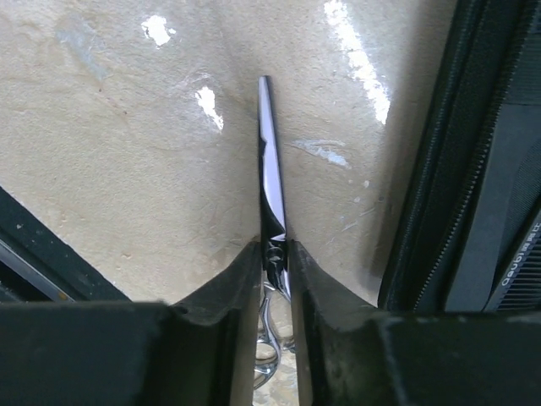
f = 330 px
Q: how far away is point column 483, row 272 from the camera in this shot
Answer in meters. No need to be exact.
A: 0.13 m.
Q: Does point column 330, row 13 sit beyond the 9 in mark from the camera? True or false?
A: False.
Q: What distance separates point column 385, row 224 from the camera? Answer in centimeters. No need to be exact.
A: 15 cm.
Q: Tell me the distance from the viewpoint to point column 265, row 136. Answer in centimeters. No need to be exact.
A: 12 cm.
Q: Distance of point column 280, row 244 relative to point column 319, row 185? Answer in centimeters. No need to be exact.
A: 3 cm.
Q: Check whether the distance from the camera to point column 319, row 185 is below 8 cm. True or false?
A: False.
